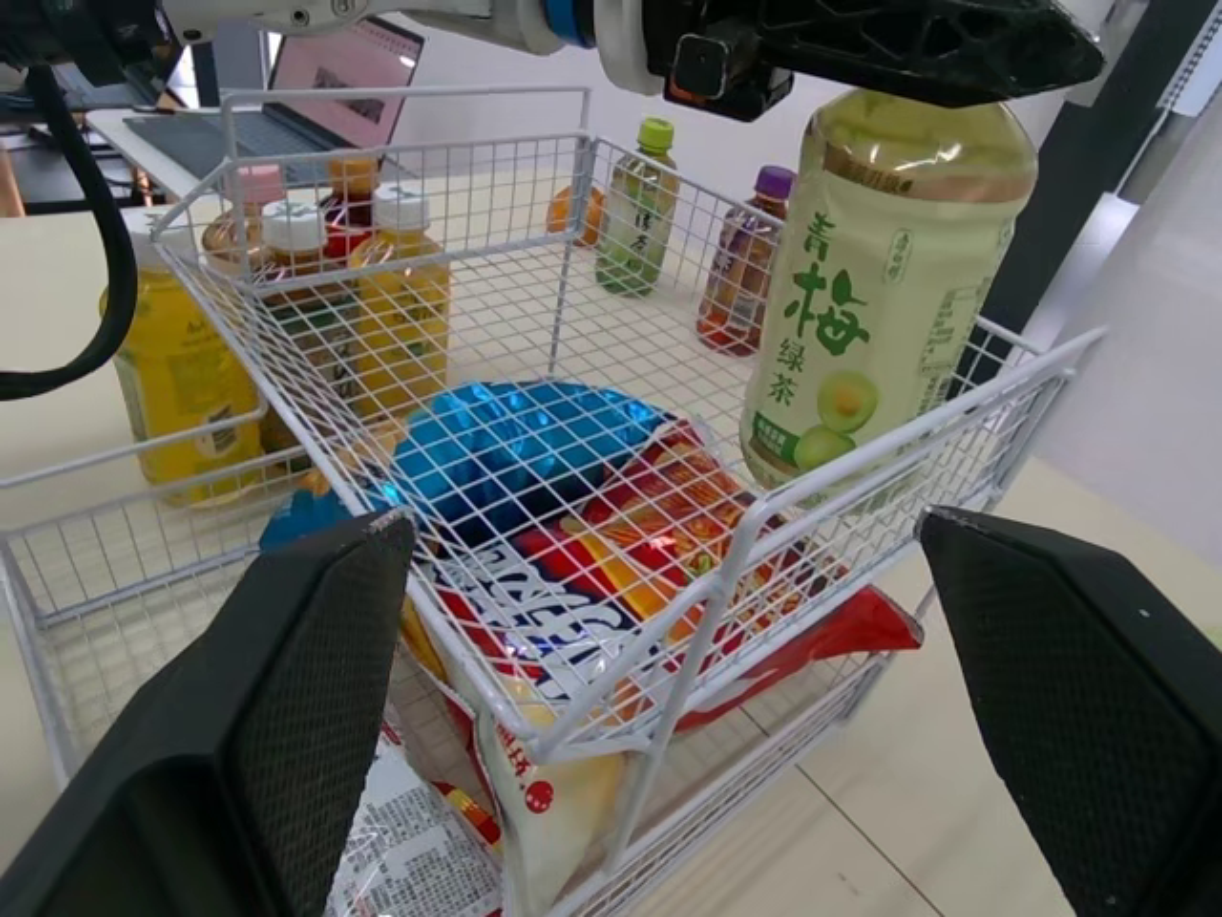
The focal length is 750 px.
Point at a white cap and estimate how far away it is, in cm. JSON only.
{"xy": [294, 228], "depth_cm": 35.4}
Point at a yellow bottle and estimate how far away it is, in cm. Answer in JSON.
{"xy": [405, 300], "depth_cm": 40.0}
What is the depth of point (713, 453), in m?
0.372
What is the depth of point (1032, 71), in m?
0.146
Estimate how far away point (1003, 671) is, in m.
0.084
